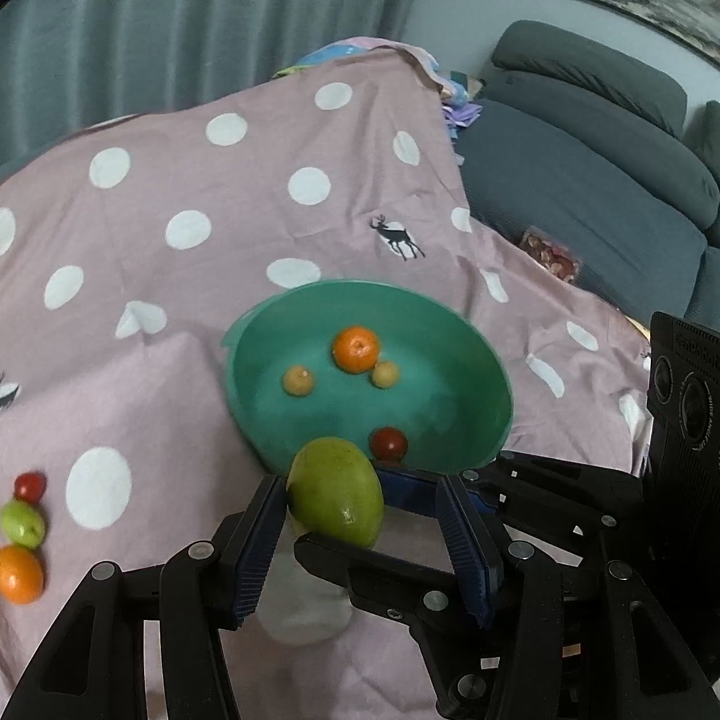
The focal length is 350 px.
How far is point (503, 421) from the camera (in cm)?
23.8
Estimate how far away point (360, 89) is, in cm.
45.2
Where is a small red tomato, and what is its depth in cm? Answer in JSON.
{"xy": [388, 443], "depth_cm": 26.8}
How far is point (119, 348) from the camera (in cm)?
27.6
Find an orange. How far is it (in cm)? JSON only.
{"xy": [356, 347], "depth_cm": 31.5}
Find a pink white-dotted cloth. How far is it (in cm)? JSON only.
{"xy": [95, 280], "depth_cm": 34.9}
